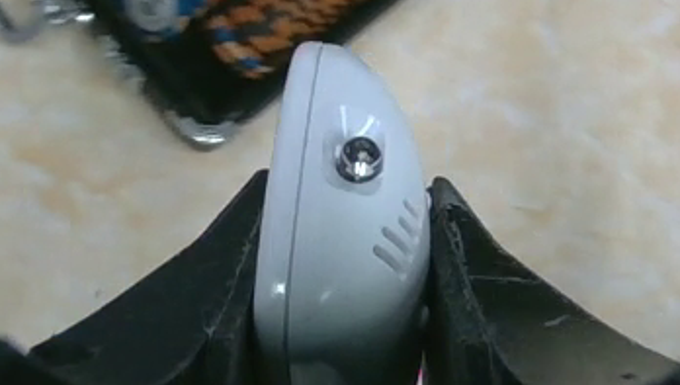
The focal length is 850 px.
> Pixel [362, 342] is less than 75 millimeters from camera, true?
nope
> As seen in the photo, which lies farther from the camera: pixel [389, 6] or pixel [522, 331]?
Probably pixel [389, 6].
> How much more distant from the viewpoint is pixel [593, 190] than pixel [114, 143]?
65 millimeters behind.
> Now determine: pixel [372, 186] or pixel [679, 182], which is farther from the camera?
Pixel [679, 182], by depth.
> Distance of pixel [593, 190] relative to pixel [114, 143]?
It comes to 267 millimeters.
